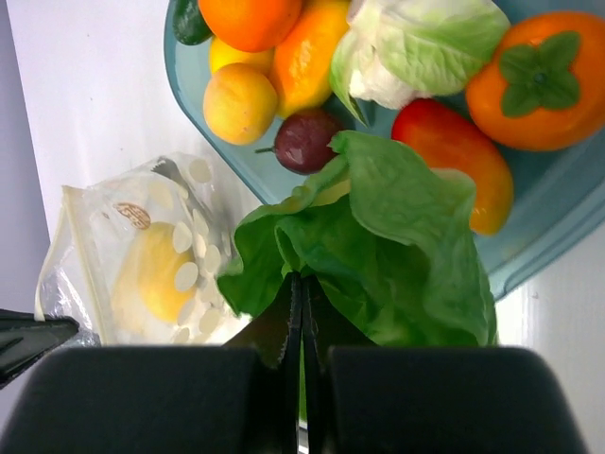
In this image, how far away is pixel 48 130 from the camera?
0.680 m

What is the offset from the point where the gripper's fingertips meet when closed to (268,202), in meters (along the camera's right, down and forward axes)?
(-0.030, -0.043, 0.164)

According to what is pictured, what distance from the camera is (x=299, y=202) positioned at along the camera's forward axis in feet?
0.437

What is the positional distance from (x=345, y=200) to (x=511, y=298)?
224mm

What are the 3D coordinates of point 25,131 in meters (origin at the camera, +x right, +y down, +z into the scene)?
(-0.579, -0.204, 0.752)

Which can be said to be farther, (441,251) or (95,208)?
(95,208)

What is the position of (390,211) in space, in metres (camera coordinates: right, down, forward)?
(0.031, -0.007, 0.135)

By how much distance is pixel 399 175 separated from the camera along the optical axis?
14.4cm

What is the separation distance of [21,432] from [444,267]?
0.133 metres

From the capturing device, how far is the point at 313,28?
0.285 meters

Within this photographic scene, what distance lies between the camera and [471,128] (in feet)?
0.833

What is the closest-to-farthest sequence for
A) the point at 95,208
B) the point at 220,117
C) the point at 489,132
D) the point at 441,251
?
the point at 441,251, the point at 489,132, the point at 95,208, the point at 220,117

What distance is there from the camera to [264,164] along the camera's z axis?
1.074ft

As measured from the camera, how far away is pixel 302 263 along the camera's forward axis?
0.138 metres

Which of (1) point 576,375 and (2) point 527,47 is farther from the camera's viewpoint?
(1) point 576,375

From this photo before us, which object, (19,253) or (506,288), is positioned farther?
(19,253)

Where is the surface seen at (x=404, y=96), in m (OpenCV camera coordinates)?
(0.065, -0.089, 0.245)

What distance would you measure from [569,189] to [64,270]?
1.231 ft

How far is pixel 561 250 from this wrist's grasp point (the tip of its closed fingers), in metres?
0.160

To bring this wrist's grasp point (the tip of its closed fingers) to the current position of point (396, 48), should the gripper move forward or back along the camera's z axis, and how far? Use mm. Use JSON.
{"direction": "forward", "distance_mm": 72}

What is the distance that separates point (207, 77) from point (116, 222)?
167 millimetres

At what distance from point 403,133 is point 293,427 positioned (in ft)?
0.780

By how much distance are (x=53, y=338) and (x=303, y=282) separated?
0.275 meters

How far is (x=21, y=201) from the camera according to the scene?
2.475 feet

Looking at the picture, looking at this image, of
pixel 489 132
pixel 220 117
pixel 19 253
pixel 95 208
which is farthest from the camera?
pixel 19 253

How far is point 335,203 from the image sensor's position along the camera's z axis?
14.2cm

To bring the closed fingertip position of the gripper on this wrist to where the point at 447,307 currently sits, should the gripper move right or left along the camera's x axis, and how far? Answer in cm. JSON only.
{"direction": "right", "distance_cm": 5.5}
